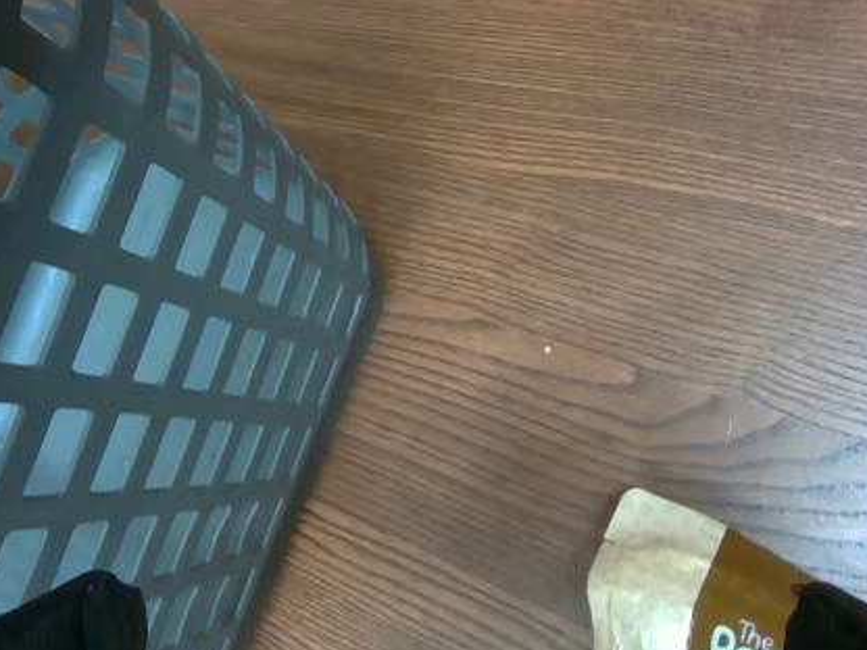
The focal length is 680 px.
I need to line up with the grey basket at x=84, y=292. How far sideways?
left 0.098 m
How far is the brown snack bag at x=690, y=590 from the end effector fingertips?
0.196 m
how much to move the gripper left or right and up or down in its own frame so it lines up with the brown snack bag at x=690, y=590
right 0.091 m, down 0.118 m
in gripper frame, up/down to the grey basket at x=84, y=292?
up 0.013 m
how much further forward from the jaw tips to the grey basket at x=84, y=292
0.098 m
